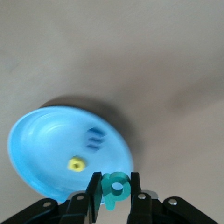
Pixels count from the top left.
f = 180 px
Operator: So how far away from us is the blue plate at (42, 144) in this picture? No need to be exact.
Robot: about 308 mm
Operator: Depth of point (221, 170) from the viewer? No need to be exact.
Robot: about 272 mm
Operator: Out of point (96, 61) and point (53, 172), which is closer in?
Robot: point (96, 61)
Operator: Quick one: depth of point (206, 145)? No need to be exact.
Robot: about 258 mm
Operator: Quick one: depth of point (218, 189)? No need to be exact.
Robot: about 290 mm
